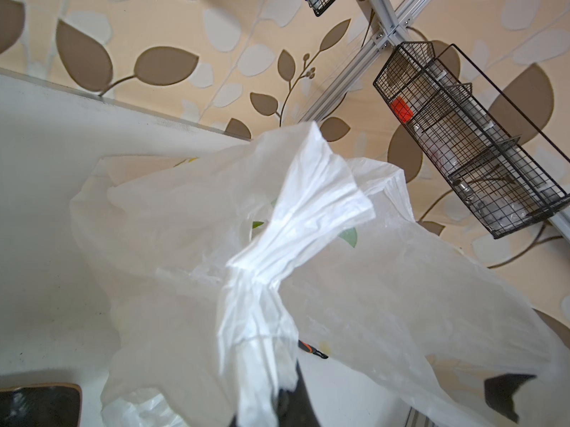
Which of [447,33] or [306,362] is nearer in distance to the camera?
[306,362]

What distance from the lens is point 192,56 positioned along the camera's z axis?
1.441ft

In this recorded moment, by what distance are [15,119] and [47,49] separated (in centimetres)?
12.0

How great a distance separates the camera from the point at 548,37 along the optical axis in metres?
0.459

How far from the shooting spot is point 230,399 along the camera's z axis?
2.30 inches

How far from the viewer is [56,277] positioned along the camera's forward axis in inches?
9.35

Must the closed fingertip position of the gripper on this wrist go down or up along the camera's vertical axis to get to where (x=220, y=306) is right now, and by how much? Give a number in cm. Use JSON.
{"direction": "up", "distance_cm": 2.7}

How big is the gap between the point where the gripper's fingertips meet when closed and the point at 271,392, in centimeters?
2.9

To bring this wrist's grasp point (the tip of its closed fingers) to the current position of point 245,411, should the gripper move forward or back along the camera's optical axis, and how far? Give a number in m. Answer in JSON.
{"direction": "back", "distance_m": 0.035}

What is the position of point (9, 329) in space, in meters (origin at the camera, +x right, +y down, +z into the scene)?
(-0.240, 0.094, 0.199)

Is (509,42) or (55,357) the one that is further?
(509,42)

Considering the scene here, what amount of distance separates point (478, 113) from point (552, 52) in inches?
5.43

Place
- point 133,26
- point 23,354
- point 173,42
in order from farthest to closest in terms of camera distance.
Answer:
point 173,42 → point 133,26 → point 23,354

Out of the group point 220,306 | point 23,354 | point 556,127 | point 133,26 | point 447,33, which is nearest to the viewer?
point 220,306

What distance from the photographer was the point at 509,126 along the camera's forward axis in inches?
18.97

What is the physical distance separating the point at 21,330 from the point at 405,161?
0.711 meters

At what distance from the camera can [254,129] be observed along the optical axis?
2.248ft

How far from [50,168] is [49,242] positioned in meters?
0.098

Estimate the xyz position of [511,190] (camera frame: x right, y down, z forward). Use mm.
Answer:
(436, -41, 475)

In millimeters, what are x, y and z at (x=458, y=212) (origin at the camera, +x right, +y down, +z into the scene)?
(391, -3, 553)

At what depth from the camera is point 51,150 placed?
0.298 metres

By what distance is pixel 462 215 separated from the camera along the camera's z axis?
0.547 m

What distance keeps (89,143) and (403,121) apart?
56.4cm

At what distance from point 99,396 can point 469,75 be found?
2.526ft

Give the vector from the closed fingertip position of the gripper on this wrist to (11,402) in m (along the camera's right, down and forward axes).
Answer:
(-0.201, 0.082, 0.077)

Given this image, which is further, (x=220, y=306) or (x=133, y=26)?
(x=133, y=26)

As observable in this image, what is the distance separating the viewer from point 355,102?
2.243ft
